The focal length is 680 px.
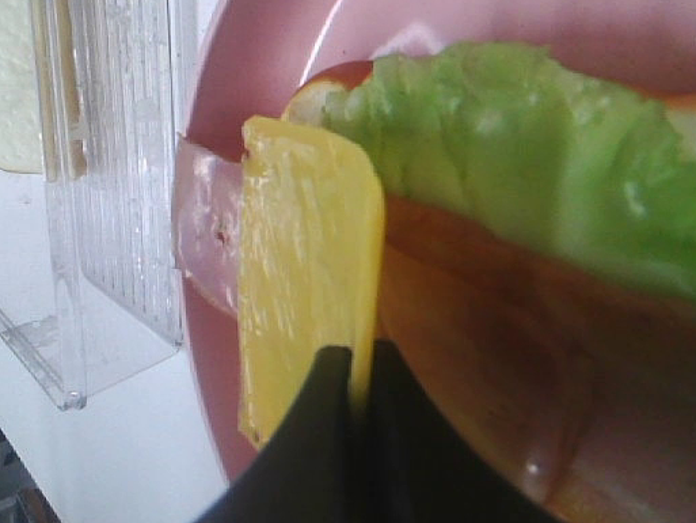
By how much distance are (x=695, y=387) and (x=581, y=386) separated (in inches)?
0.69

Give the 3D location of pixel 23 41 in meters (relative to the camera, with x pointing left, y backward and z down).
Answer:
(0.137, -0.283, -0.093)

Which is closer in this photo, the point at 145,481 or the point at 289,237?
the point at 289,237

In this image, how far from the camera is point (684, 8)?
11.2 cm

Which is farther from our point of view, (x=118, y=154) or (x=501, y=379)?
(x=118, y=154)

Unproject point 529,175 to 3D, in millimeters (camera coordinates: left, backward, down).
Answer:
(-30, -111, -14)

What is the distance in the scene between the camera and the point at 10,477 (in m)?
2.754

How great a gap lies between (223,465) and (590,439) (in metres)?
0.123

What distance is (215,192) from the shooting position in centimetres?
17.5

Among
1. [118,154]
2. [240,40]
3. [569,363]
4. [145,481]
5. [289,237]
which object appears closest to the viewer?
[569,363]

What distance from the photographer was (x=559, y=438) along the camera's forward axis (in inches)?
4.55

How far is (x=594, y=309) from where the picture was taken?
4.19 inches

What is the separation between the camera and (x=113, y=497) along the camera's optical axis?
0.401 m

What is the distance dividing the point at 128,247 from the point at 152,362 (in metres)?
0.055

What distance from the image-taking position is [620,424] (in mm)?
107

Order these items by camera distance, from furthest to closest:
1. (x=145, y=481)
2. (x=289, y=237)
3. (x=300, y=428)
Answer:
1. (x=145, y=481)
2. (x=289, y=237)
3. (x=300, y=428)

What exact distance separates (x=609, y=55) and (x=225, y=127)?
10.3 centimetres

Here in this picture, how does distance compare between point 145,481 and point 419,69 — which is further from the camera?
point 145,481

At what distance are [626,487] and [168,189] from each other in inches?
8.13

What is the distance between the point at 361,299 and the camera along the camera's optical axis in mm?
116

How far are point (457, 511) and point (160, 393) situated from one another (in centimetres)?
27.1

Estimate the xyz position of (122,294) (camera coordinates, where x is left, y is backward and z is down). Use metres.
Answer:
(0.107, -0.324, 0.015)

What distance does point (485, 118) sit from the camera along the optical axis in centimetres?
11.6
